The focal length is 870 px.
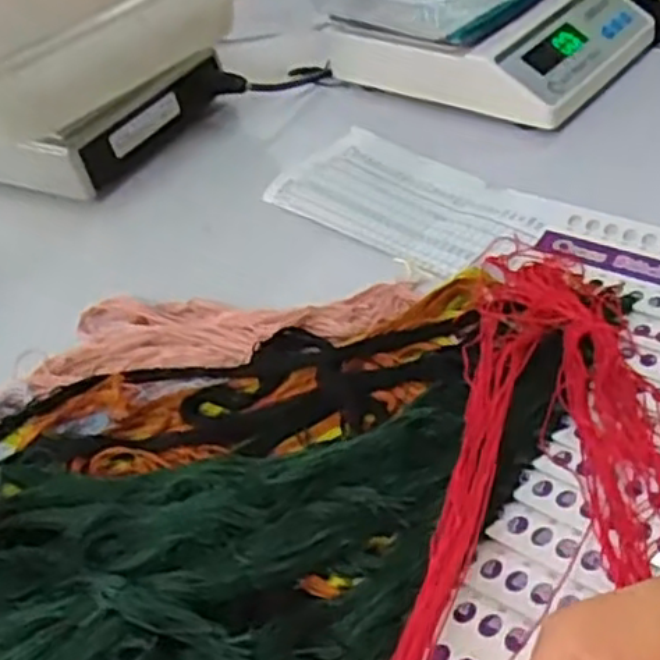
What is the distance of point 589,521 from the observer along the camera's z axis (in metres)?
0.41

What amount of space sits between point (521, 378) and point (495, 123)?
0.33 metres

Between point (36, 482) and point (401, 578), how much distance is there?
210 millimetres

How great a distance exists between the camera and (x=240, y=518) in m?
0.43

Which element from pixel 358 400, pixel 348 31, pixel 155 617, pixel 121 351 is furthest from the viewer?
pixel 348 31

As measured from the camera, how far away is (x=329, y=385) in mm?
495

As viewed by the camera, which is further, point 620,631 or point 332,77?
point 332,77

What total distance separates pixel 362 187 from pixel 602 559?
0.37 m

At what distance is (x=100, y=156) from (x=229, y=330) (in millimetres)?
259

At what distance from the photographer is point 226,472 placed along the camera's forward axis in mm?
460

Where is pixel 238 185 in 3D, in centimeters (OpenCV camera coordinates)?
(-7.2, -12.0, 74.0)

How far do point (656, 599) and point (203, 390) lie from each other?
0.36 m

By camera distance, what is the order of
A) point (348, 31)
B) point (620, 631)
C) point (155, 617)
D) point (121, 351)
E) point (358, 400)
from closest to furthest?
point (620, 631) → point (155, 617) → point (358, 400) → point (121, 351) → point (348, 31)

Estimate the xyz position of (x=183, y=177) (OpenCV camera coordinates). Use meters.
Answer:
(-0.119, -0.128, 0.757)

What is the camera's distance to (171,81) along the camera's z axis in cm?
77.7

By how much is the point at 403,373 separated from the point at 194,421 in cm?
11.8

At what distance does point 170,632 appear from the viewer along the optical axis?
1.268 ft

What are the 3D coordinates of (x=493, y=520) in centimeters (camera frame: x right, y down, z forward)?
(8.1, 9.3, 41.9)

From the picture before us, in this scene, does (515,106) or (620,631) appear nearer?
(620,631)

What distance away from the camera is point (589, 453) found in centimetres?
43.4

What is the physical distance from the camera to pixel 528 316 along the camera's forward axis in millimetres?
498

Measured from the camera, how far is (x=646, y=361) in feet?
1.57

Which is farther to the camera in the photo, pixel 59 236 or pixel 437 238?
pixel 59 236
